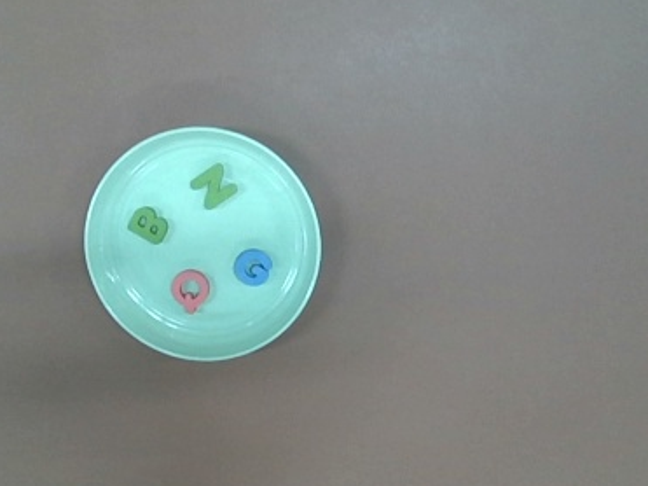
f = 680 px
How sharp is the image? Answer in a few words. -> Slightly soft and grainy
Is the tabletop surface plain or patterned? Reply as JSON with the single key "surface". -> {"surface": "plain"}
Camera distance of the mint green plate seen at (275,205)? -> Close to 57.9cm.
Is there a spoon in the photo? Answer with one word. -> No
